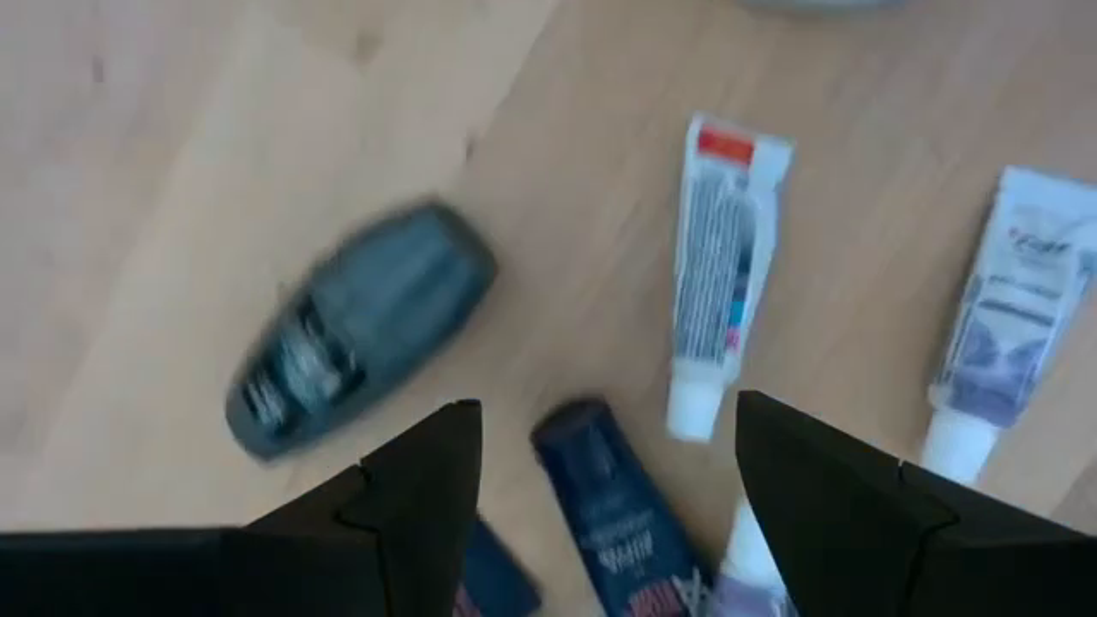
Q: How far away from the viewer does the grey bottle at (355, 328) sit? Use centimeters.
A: It's 16.2 centimeters away.
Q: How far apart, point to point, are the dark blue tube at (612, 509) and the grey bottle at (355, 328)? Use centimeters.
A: They're about 9.8 centimeters apart.
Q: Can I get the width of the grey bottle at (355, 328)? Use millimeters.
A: 43 millimeters or so.
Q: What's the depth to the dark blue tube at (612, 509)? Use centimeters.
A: Looks like 17.8 centimeters.
